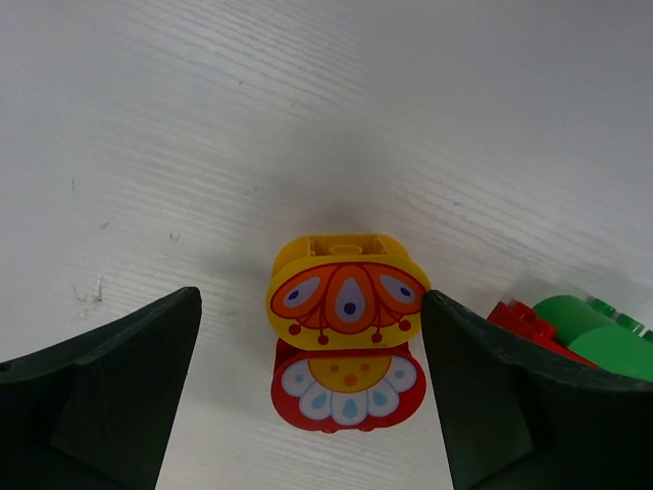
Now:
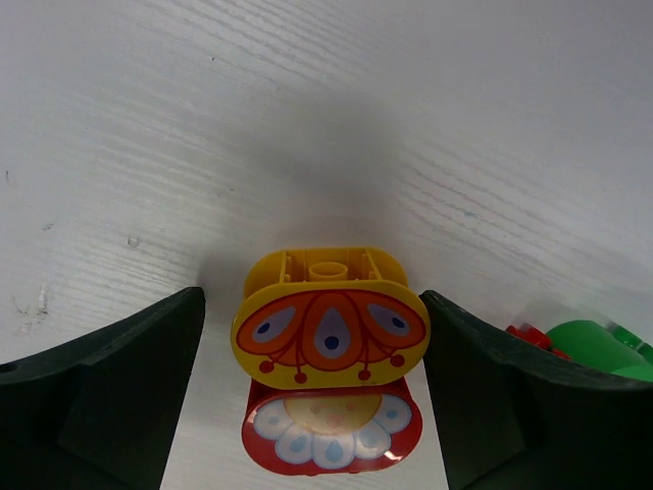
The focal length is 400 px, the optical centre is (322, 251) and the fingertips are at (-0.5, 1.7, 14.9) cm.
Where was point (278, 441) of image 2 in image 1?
[302, 398]
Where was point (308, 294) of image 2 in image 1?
[331, 266]
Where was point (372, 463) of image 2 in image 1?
[383, 420]
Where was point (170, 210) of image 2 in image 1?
[205, 208]
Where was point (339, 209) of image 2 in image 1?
[348, 203]
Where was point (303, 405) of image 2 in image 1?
[324, 365]
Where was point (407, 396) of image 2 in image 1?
[413, 358]
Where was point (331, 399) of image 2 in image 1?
[348, 360]
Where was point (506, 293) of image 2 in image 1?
[494, 272]
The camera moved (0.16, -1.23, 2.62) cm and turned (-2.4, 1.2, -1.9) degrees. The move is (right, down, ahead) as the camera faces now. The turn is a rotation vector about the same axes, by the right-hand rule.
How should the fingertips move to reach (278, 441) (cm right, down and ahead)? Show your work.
In image 1: (302, 398)
Lens distortion: small
Without the rotation = (302, 398) rotated by (2.4, -1.2, 1.9) degrees = (289, 379)
Shift in y = 379 - 441 = -62 px
Pixels from centre = 379 - 251 = 128 px
Depth = (focal length * move down - pixels from centre * move ahead) / shift = (400 * (-1.23) - 128 * 2.62) / (-62) = (-492 - 335.36) / (-62) = -827.36 / (-62) = 13.3 cm
Right of the camera = (x - centre x) * depth / focal length = (278 - 322) * 13.3 / 400 = -1.5 cm
Down from the camera = (y - centre y) * depth / focal length = (441 - 251) * 13.3 / 400 = 6.3 cm
Offset = (right, down, depth) - fingertips = (-1.5, 6.3, 13.3) - (-0.5, 1.7, 14.9) = (-1.0, 4.6, -1.6) cm
Between the fingers? maybe
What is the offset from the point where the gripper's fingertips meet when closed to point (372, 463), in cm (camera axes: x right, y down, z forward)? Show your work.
In image 1: (383, 420)
Lens distortion: small
Without the rotation = (383, 420) rotated by (2.4, -1.2, 1.9) degrees = (368, 402)
Shift in y = 402 - 463 = -61 px
Pixels from centre = 402 - 251 = 151 px
Depth = (focal length * move down - pixels from centre * move ahead) / shift = (400 * (-1.23) - 151 * 2.62) / (-61) = (-492 - 395.62) / (-61) = -887.62 / (-61) = 14.6 cm
Right of the camera = (x - centre x) * depth / focal length = (372 - 322) * 14.6 / 400 = 1.8 cm
Down from the camera = (y - centre y) * depth / focal length = (463 - 251) * 14.6 / 400 = 7.7 cm
Offset = (right, down, depth) - fingertips = (1.8, 7.7, 14.6) - (-0.5, 1.7, 14.9) = (2.3, 6.0, -0.3) cm
Between the fingers? no
